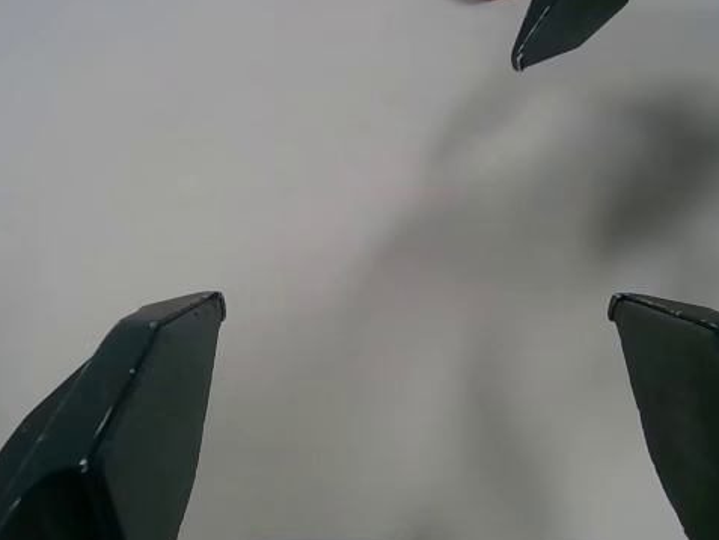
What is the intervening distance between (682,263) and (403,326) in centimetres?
9.3

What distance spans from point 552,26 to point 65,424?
15.1cm

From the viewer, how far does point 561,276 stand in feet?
0.621

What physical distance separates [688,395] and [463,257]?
122 mm

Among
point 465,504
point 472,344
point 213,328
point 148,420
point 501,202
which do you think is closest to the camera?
point 148,420

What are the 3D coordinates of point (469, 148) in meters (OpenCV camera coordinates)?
(0.045, -0.050, 0.241)

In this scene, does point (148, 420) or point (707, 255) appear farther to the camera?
point (707, 255)

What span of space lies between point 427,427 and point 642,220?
4.34 inches

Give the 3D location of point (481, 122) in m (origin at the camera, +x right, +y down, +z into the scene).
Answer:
(0.052, -0.063, 0.252)

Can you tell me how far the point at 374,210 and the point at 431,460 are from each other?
100mm

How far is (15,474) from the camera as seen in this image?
58 millimetres

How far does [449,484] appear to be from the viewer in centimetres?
14.5

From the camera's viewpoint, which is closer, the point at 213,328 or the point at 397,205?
the point at 213,328

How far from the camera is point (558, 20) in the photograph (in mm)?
159

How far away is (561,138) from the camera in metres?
0.239

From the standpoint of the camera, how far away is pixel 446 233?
0.682ft

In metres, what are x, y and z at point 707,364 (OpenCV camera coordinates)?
(0.045, 0.012, 0.075)

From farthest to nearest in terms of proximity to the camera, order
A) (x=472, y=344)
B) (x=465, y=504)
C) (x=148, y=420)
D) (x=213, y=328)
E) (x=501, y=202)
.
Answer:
(x=501, y=202), (x=472, y=344), (x=465, y=504), (x=213, y=328), (x=148, y=420)

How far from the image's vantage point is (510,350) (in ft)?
0.561

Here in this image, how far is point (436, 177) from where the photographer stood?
230 mm

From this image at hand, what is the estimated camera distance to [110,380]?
0.068m

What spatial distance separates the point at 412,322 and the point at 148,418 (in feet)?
0.391

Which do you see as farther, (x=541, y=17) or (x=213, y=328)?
(x=541, y=17)
